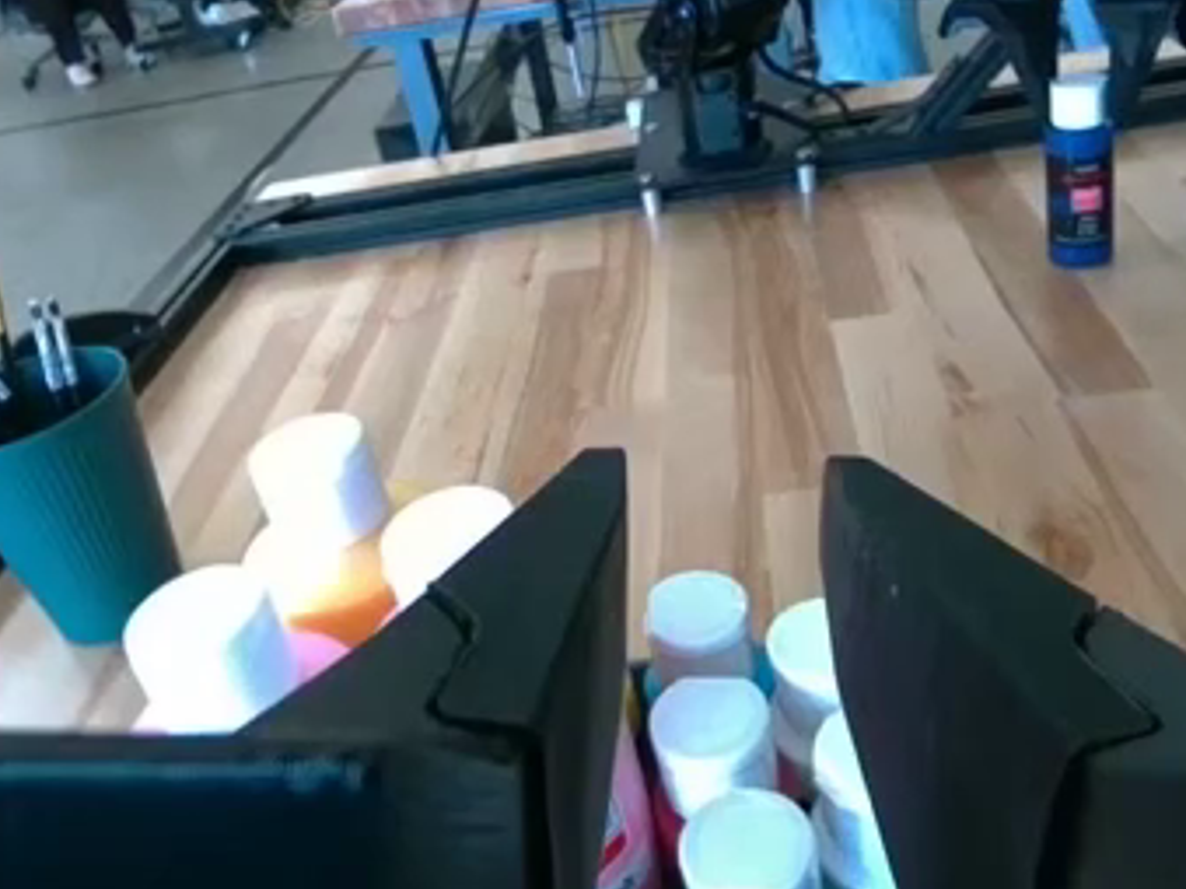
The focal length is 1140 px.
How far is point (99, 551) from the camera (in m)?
0.455
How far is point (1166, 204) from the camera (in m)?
0.647
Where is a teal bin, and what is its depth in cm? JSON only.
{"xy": [54, 491], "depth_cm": 43.2}
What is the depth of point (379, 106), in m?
3.881
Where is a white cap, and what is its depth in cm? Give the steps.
Location: (746, 841)
Edge pixels: (683, 869), (816, 869)
Span in the image = 816 − 683 = 133 px
True span ≈ 2.5 cm
Distance = focal length × true span / span in the image = 1140 × 2.5 / 133 = 21.4 cm
